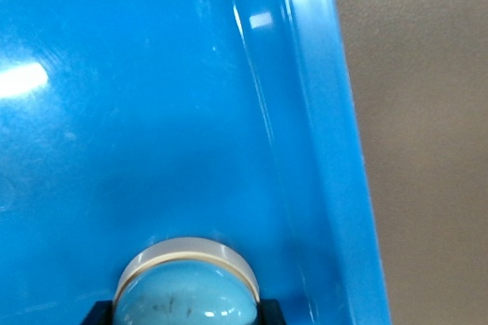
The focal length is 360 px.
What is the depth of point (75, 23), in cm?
13.0
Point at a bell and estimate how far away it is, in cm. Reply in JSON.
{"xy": [186, 317], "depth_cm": 12.3}
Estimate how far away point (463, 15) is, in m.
0.131
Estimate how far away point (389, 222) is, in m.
0.154
